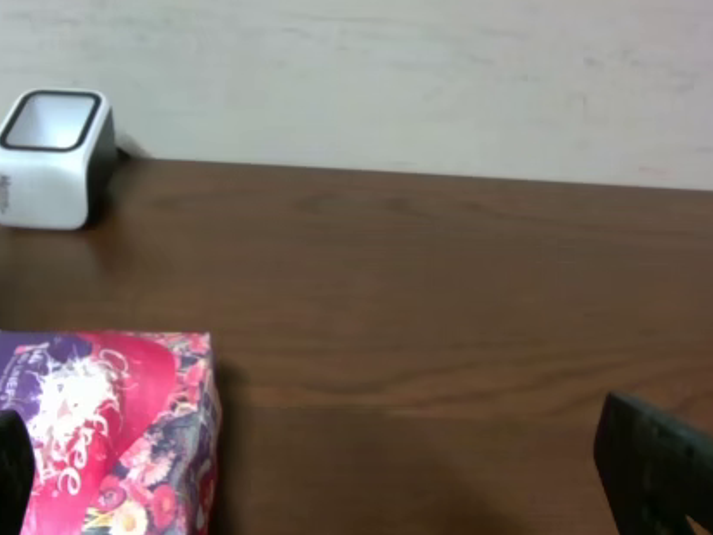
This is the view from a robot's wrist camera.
Depth to the pink flowered package, please.
(a) 337 millimeters
(b) 480 millimeters
(c) 236 millimeters
(d) 166 millimeters
=> c
Please report the left/right offset of the pink flowered package from the gripper.
(a) left by 81 millimeters
(b) right by 81 millimeters
=> a
